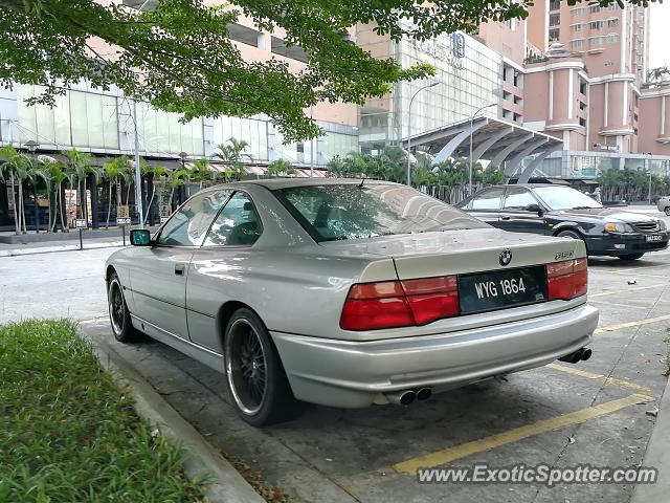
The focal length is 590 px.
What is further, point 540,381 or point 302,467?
point 540,381

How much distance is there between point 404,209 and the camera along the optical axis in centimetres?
402

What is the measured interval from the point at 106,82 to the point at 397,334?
6.63 metres

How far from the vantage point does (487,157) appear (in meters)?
74.1

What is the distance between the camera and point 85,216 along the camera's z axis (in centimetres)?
3092

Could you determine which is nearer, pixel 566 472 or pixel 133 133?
pixel 566 472

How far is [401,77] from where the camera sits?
10.1 meters

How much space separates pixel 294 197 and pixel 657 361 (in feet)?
10.7

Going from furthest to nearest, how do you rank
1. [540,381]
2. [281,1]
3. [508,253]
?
1. [281,1]
2. [540,381]
3. [508,253]

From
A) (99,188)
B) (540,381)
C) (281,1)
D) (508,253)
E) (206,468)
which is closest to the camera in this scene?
(206,468)

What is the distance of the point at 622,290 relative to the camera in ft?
27.1

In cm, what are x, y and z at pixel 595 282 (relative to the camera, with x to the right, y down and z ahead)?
(398, 47, 908)

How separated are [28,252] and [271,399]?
67.2 ft

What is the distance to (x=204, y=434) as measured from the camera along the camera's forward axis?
3.54m

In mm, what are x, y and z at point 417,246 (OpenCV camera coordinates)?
(441, -25, 3182)

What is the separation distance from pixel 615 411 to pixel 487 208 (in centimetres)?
826

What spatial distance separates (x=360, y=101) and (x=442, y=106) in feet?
219

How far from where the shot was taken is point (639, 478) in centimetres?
278

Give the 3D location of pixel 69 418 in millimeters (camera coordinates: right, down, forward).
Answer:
(-1477, 929, 3303)

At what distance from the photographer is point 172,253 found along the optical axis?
4465mm

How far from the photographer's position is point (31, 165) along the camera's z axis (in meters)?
26.3

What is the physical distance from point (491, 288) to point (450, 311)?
31 cm
